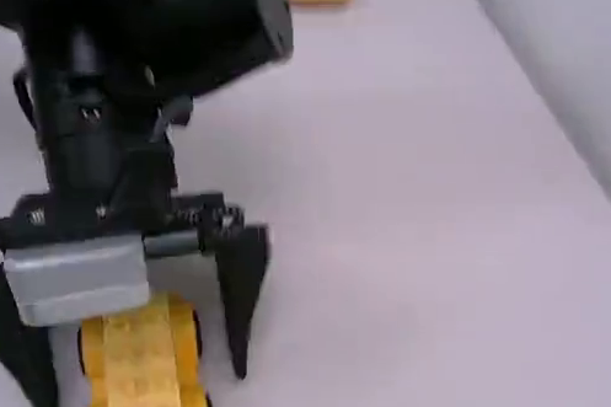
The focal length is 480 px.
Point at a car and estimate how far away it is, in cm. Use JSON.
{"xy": [141, 399], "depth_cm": 22.5}
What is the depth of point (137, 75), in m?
0.21
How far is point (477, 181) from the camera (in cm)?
39.7
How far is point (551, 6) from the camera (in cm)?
47.8
